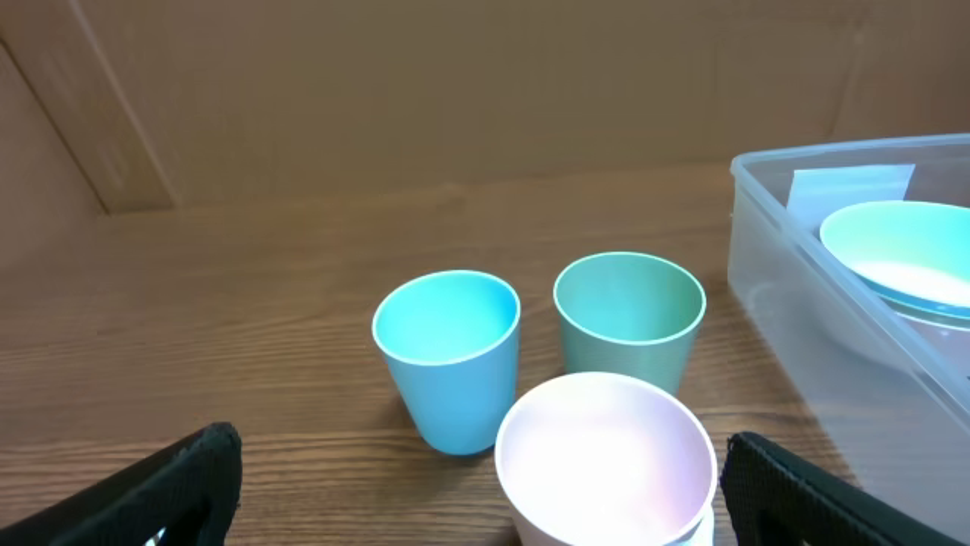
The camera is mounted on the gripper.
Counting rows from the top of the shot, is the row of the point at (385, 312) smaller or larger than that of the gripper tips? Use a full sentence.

The row number is smaller for the point at (385, 312).

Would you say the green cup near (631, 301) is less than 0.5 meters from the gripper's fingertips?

Yes.

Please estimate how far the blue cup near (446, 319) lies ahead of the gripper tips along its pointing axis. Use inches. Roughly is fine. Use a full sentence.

The blue cup near (446, 319) lies ahead of the gripper tips, along the gripper axis, by 7 inches.

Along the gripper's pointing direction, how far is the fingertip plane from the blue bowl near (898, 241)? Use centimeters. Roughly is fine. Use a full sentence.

Moving straight along its axis, the tool tip reaches the level of the blue bowl near (898, 241) after 24 centimeters.

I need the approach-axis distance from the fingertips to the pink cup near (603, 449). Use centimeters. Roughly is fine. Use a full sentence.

The forward offset of the pink cup near (603, 449) from the gripper's fingertips along the gripper's pointing direction is 9 centimeters.

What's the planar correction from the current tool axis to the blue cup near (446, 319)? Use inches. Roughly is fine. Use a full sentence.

The alignment correction needed for the blue cup near (446, 319) in the tool frame is 1 inch to the left and 3 inches down.

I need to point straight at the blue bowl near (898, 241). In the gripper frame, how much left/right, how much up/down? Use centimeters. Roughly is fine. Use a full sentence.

The alignment correction needed for the blue bowl near (898, 241) in the end effector's frame is 28 centimeters to the right and 5 centimeters down.

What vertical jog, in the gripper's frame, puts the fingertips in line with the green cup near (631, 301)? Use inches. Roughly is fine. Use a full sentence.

The up/down offset of the green cup near (631, 301) from the tool axis, in gripper coordinates, is 3 inches down.

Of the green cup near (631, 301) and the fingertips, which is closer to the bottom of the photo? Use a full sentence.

The fingertips are nearer the bottom of the photo than the green cup near (631, 301).

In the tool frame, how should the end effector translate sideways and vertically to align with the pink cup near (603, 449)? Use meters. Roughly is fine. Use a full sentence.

The alignment correction needed for the pink cup near (603, 449) in the gripper's own frame is 0.05 meters to the right and 0.09 meters down.

